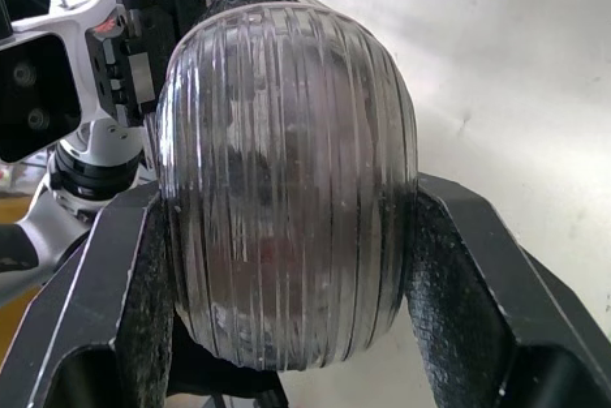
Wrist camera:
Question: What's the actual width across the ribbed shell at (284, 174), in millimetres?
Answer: 42 mm

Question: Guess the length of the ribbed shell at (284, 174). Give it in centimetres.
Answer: 6 cm

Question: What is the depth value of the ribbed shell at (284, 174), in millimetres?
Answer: 77 mm

